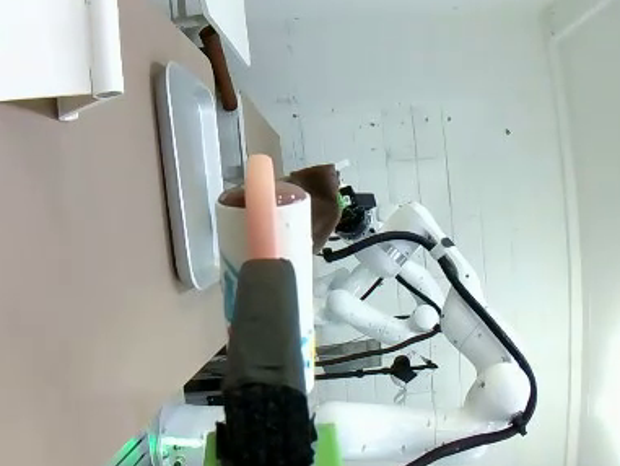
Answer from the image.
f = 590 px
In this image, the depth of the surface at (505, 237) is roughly 4241 millimetres.
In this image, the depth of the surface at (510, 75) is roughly 4262 millimetres.
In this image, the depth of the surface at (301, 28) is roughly 4427 millimetres.
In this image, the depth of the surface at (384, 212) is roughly 4320 millimetres.
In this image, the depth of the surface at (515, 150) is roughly 4249 millimetres.
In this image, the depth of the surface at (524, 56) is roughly 4253 millimetres.
